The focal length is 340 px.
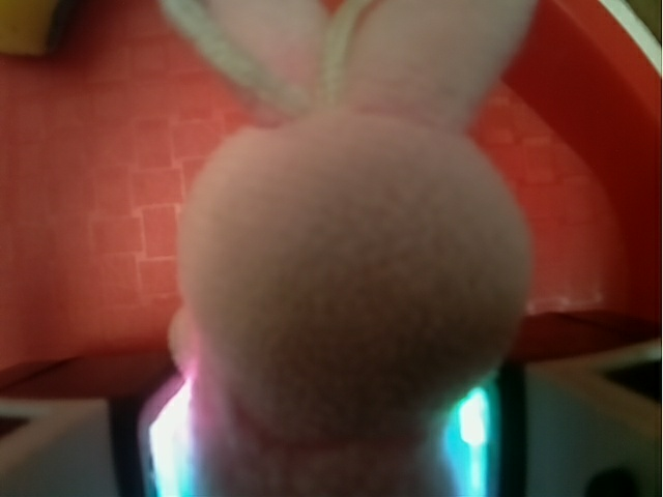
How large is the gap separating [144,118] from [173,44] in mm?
16

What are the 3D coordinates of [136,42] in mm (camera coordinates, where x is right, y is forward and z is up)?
(-35, 63, 41)

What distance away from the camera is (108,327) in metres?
0.064

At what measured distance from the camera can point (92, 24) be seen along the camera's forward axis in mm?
62

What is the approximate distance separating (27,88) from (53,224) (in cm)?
2.8

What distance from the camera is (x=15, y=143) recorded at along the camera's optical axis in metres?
0.062

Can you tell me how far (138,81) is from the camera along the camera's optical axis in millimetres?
63

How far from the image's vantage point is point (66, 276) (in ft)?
0.206

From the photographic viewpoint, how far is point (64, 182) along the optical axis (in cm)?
6.2

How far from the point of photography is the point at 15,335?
0.205 feet

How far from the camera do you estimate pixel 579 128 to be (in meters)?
0.066

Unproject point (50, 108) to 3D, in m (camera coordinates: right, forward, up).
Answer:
(-0.051, 0.062, 0.028)

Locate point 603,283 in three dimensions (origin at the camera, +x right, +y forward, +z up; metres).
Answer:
(0.063, 0.070, -0.007)

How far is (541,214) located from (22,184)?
105 millimetres

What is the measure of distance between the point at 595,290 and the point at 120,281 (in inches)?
3.87

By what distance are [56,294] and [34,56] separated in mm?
48

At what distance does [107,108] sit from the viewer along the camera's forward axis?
62 millimetres
